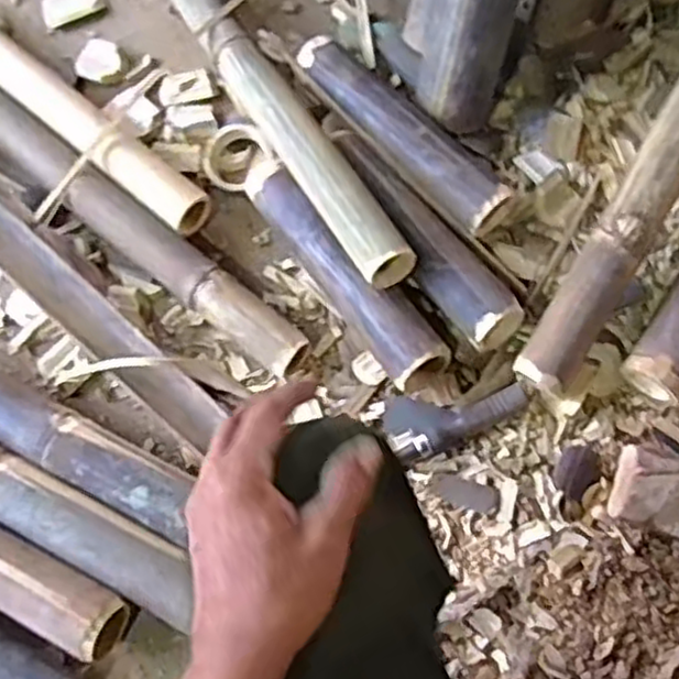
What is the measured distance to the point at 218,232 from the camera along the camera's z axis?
0.820m

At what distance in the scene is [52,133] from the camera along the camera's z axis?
2.724ft

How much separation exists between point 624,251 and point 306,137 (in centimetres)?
31.0

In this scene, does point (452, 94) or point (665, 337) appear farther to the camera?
point (452, 94)

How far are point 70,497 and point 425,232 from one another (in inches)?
15.21

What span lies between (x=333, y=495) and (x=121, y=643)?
38.1 centimetres

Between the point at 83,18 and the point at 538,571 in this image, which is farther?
the point at 83,18

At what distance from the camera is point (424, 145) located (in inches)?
29.34

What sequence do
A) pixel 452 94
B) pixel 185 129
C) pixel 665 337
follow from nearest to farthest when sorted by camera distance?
1. pixel 665 337
2. pixel 452 94
3. pixel 185 129

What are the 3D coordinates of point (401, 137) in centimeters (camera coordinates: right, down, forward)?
(6.3, -19.6, 75.5)

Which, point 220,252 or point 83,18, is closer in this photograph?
point 220,252

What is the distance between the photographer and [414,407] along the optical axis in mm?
717

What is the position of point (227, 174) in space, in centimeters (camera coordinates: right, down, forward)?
(-11.3, -17.3, 83.8)

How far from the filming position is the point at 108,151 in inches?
31.68

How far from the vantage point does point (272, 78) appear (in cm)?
76.3

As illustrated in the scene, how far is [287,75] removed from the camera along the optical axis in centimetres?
81.2

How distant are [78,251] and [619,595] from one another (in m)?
0.606

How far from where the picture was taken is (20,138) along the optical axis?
2.678 ft

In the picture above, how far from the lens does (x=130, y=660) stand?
69.1 cm

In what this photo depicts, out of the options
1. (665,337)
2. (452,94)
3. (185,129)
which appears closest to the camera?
(665,337)

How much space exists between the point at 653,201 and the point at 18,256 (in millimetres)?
583

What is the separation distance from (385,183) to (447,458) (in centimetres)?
26.7

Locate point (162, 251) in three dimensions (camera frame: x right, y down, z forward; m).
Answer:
(-0.162, -0.083, 0.757)
